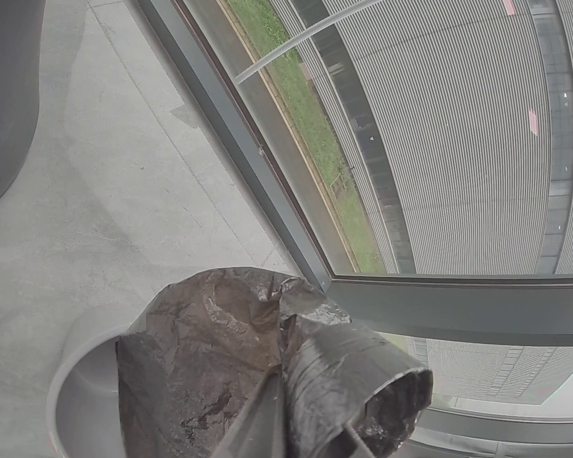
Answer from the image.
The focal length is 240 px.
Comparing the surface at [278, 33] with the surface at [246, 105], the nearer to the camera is the surface at [278, 33].
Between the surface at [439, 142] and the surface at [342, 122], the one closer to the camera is the surface at [439, 142].
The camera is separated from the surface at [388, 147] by 483 millimeters.
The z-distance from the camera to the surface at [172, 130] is 464 millimeters.
